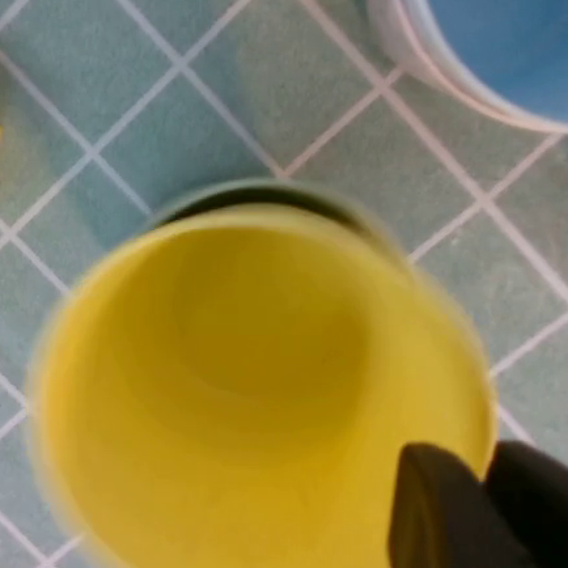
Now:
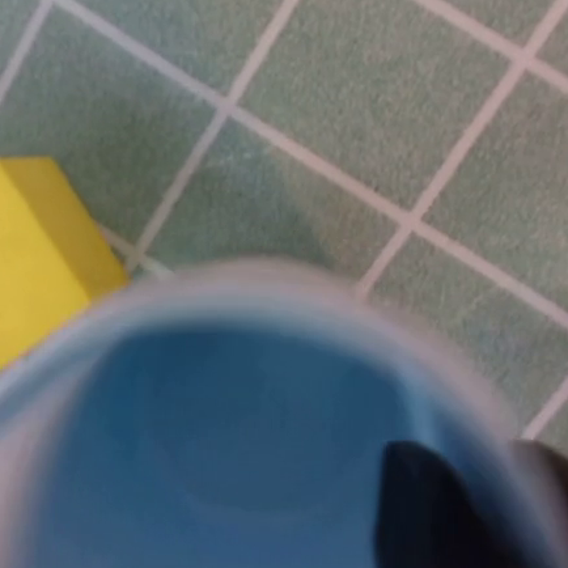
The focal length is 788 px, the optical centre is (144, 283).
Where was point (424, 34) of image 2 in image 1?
out of view
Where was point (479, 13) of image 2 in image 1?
out of view
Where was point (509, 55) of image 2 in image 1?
out of view
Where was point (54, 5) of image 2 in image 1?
out of view
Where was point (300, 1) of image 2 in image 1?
out of view
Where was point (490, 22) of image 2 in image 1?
out of view
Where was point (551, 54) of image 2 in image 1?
out of view
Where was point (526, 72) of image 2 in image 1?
out of view
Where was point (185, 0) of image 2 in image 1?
out of view
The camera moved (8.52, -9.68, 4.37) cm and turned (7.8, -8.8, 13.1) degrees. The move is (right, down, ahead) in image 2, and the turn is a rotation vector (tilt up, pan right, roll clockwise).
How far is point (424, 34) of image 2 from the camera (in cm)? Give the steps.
Same point in image 1: out of view, so can't triangulate
Depth ≈ 19.8 cm
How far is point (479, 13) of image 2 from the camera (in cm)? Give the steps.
Same point in image 1: out of view, so can't triangulate
Depth ≈ 19.5 cm
